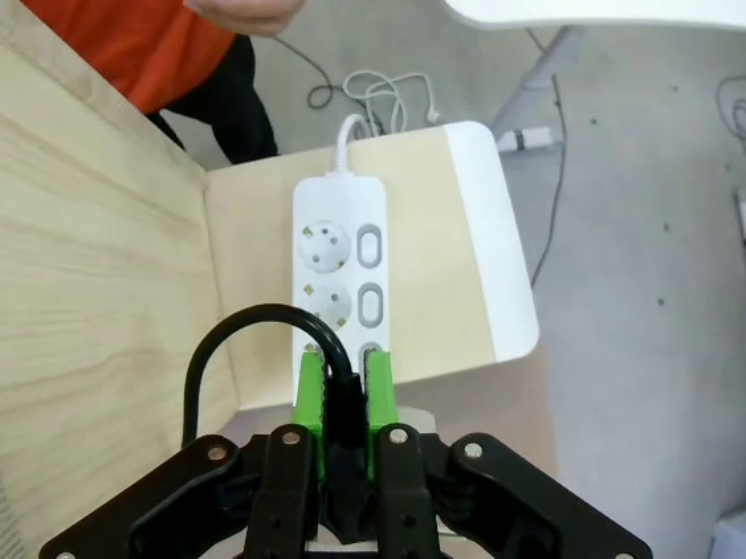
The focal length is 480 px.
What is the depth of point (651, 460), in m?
1.229
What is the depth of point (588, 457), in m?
1.250
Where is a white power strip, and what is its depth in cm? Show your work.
Position in the image: (339, 237)
Edge pixels: (292, 274), (387, 272)
Size in the image = sqrt((387 - 292)**2 + (274 - 272)**2) = 95 px
Actual size ~ 6.7 cm
Depth = focal length * actual size / size in the image = 480 * 6.7 / 95 = 33.9 cm
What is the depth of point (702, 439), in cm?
122.1
